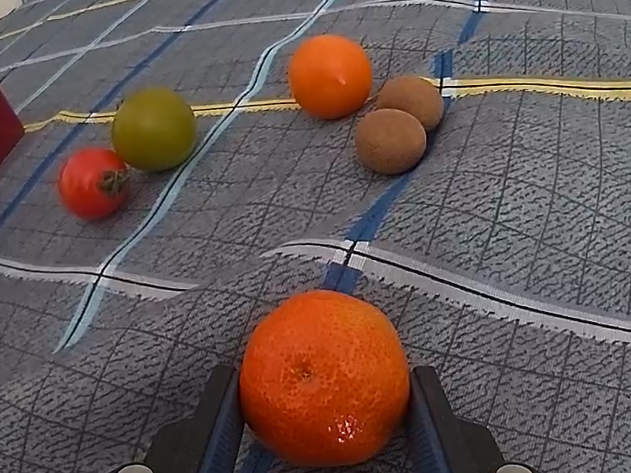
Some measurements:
- The tangerine at (325, 376) — how wide is it in reality? A rough figure will do. Answer in a sentence.
- The width of the tangerine at (325, 376) is 4 cm.
- How far does the camera sit from the tangerine at (325, 376)? A rough figure will do. Answer in a sentence.
- Seen from the camera, the tangerine at (325, 376) lies at a depth of 10 cm.
- What distance is there between the tangerine at (325, 376) and the red tomato at (92, 182)? A rough figure will do. Answer in a sentence.
- distance from the tangerine at (325, 376) to the red tomato at (92, 182) is roughly 14 cm
